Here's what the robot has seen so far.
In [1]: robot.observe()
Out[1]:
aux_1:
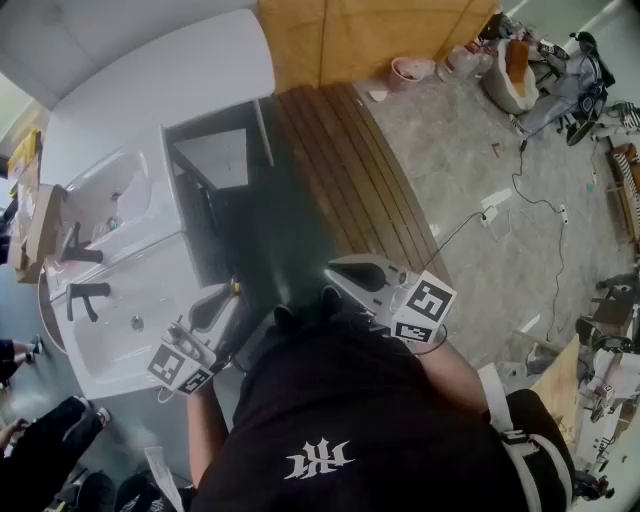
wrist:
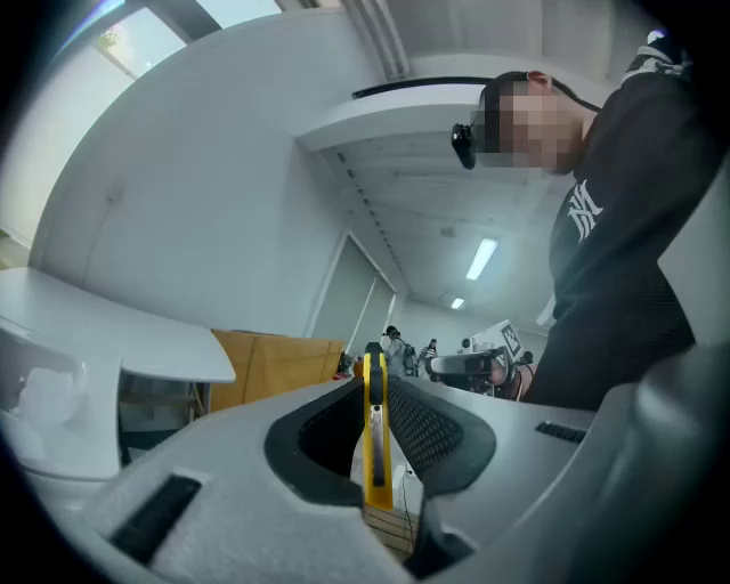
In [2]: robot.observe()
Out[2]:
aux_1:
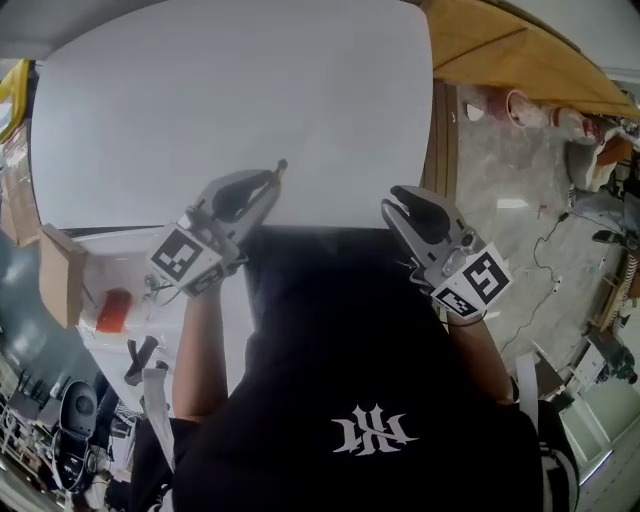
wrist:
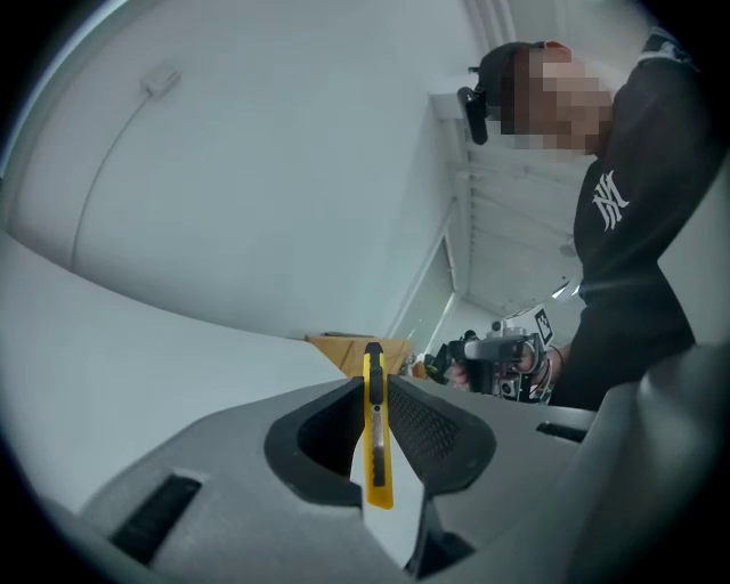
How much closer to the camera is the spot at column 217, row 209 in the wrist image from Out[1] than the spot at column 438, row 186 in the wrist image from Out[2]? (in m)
0.52

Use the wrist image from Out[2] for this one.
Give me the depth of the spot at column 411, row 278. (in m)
1.69

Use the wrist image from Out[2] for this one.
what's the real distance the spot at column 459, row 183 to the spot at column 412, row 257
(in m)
1.10

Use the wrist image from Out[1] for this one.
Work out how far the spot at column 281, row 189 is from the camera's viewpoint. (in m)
1.31

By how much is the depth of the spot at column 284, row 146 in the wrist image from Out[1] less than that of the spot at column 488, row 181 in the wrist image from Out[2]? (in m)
0.35

